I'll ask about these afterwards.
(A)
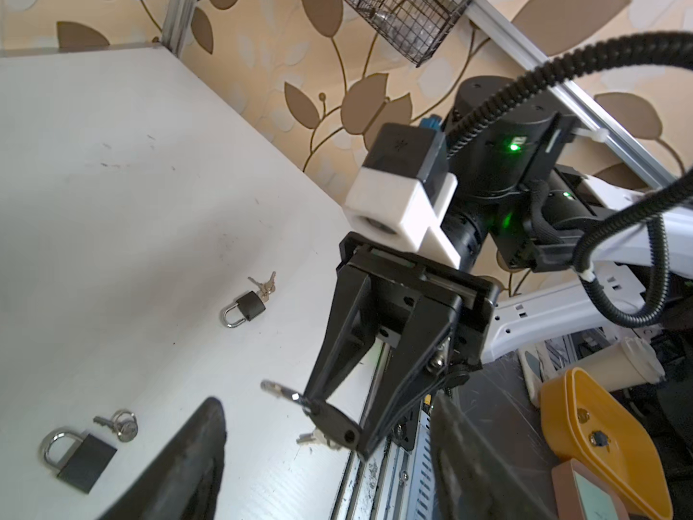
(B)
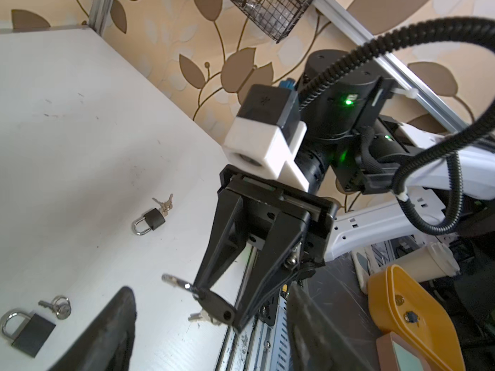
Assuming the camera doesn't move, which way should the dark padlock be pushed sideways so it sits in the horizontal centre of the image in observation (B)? right
